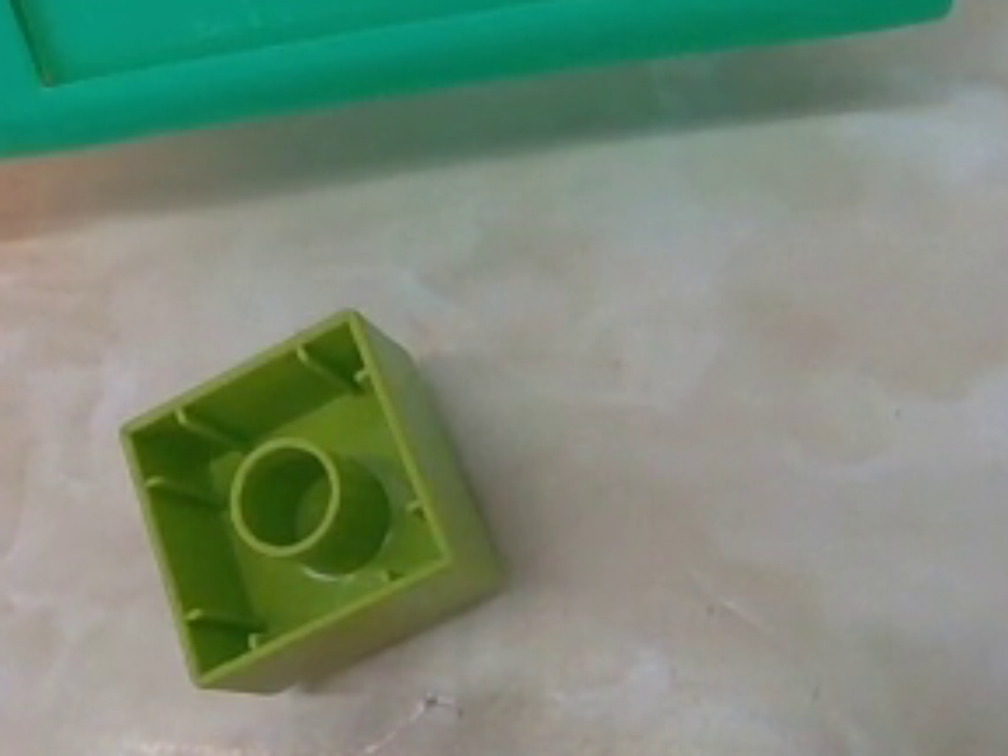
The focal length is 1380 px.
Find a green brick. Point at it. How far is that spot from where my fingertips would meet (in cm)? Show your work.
Where the fingertips would meet: at (461, 707), depth ≈ 9.3 cm
Green brick: at (316, 523), depth ≈ 16.0 cm
Ahead = object depth − fingertip depth = 16.0 − 9.3 = 6.7 cm
Right of the fingertips ≈ -1.6 cm
Down from the fingertips ≈ 0.4 cm
Distance = √(ahead² + right² + down²) = √(6.7² + (-1.6)² + 0.4²) = 6.9 cm
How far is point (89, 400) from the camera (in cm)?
19.0
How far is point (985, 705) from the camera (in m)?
0.144
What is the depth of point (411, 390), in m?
0.162
